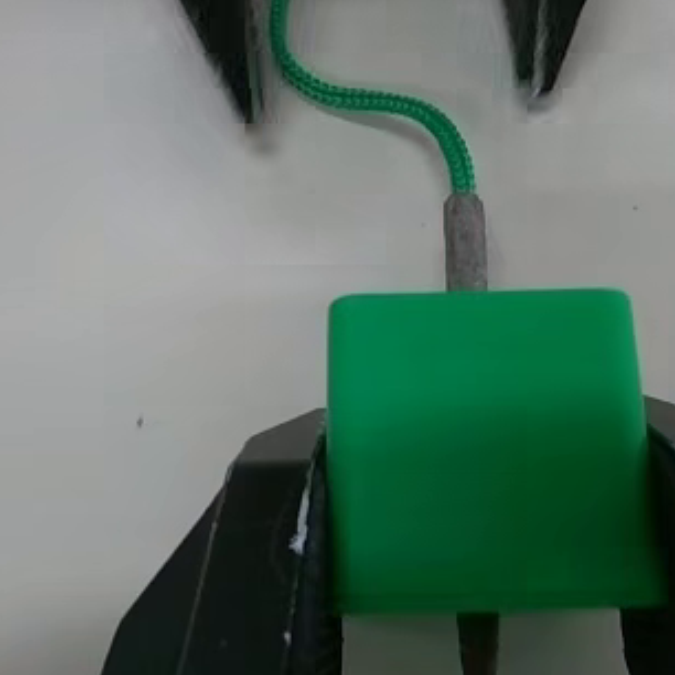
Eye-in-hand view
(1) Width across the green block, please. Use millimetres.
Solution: The green block: about 28 mm.
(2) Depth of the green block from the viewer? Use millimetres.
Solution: I'd estimate 75 mm.
